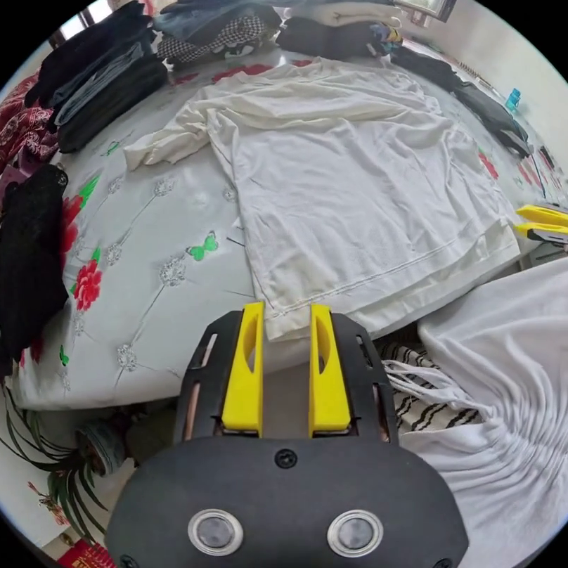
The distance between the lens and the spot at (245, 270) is 191 mm.
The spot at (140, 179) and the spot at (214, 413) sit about 327 mm from each other.
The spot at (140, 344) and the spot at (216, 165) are 233 mm apart.
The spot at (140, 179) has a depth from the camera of 229 mm.
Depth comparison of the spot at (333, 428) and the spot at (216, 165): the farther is the spot at (216, 165).
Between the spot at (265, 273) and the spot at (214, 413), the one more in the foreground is the spot at (214, 413).
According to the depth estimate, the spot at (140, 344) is 177 mm from the camera.
